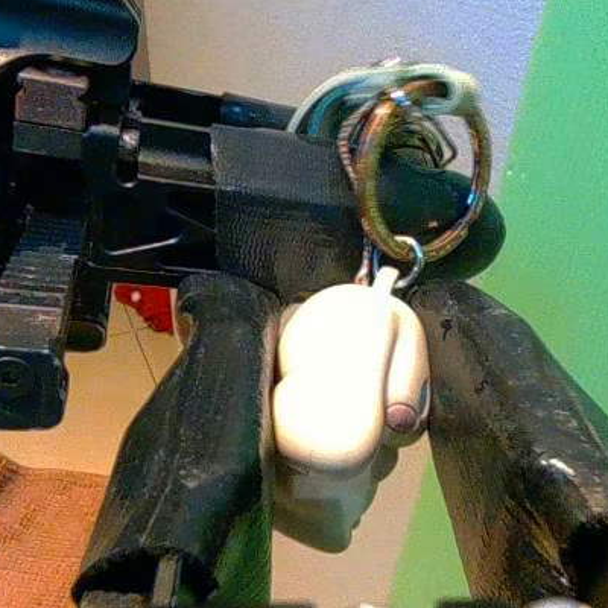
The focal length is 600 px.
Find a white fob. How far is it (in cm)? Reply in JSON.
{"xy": [351, 389], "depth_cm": 7.7}
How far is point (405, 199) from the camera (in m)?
0.108
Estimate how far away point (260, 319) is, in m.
0.088
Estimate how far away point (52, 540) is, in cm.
92.1
